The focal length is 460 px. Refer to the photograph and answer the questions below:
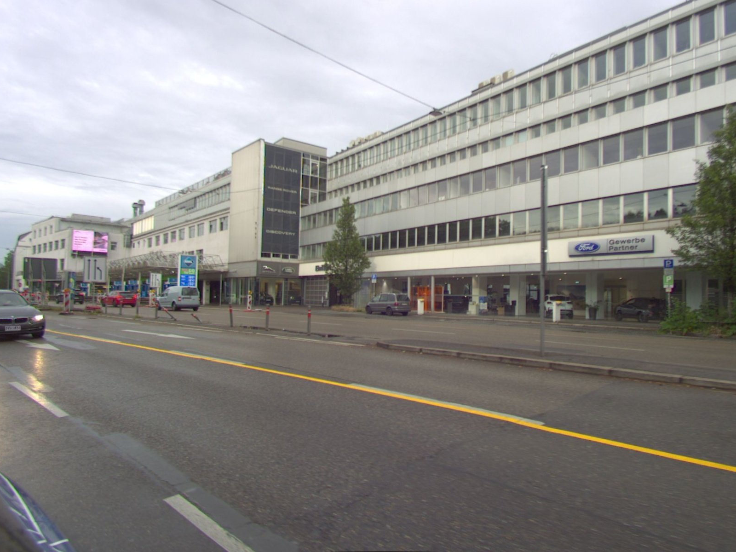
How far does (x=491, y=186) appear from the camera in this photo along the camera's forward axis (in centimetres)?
3744

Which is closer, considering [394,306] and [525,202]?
[525,202]

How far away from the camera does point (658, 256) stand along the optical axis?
77.5 ft

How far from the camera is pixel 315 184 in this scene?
192 feet

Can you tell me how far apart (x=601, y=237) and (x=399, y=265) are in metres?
18.3

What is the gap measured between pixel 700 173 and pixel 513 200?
11.1 metres

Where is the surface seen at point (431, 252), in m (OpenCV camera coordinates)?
(5.25, -1.90, 37.61)

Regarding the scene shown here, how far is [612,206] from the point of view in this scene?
2742cm

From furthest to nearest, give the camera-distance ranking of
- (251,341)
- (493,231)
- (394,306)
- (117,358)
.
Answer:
(493,231) > (394,306) > (251,341) > (117,358)

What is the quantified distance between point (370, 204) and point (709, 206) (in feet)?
106

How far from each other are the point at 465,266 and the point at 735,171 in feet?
60.8

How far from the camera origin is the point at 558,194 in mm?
28414

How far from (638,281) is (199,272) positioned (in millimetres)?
48839

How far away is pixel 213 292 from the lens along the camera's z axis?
75558mm

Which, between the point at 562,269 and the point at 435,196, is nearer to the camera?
the point at 562,269

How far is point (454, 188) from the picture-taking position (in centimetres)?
3730

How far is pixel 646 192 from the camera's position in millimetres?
24376

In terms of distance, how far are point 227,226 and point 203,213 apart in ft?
30.8

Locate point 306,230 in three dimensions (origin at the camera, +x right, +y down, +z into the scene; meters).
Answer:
(-7.42, -5.38, 55.99)

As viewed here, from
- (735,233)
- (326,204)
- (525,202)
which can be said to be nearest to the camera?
(735,233)

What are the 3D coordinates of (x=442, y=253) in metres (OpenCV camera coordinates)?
(6.00, -1.75, 36.57)

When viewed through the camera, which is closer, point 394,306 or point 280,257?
point 394,306

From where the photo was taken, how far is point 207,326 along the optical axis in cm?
1907
